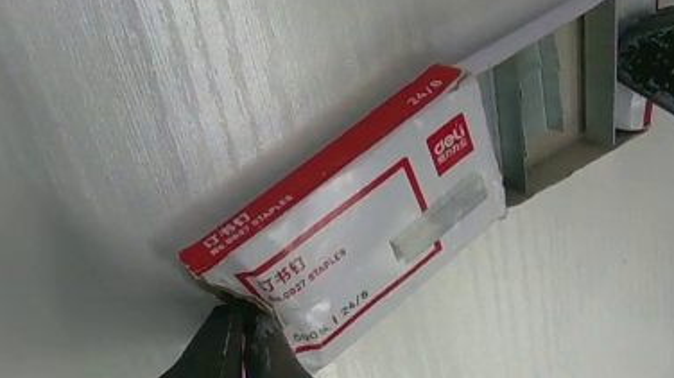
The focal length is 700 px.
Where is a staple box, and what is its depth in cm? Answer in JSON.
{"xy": [345, 228], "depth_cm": 13.8}
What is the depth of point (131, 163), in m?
0.128
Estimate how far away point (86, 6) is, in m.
0.115
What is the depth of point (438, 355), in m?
0.182
